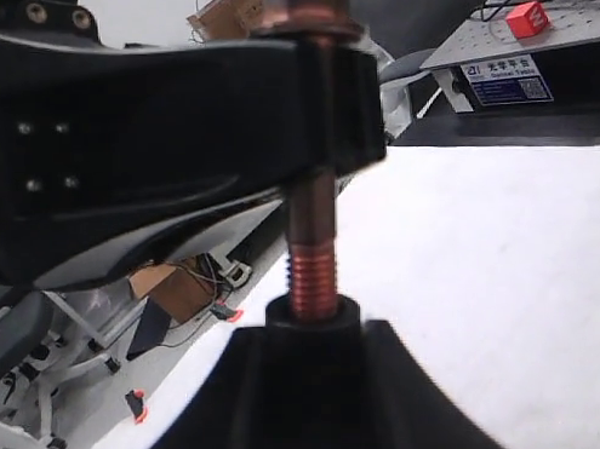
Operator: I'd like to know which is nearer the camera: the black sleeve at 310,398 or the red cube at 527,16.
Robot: That would be the black sleeve.
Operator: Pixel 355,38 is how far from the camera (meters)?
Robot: Looks like 0.098 m.
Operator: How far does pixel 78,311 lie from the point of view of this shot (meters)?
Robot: Depth: 3.372 m.
